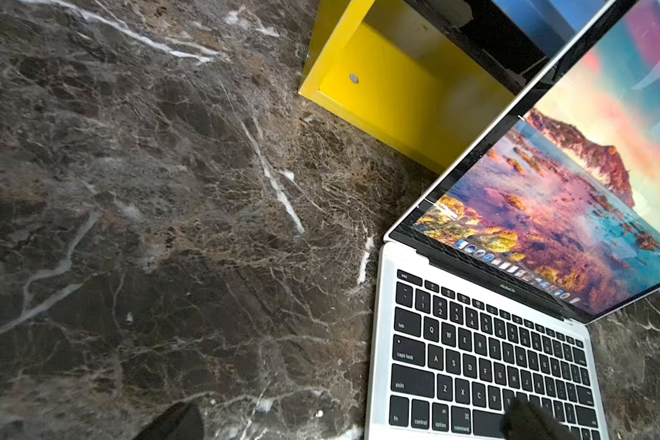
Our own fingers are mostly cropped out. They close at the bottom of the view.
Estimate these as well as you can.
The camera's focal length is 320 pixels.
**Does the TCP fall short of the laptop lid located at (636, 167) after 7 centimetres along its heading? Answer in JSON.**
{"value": true}

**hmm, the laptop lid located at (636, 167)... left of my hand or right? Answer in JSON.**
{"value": "right"}

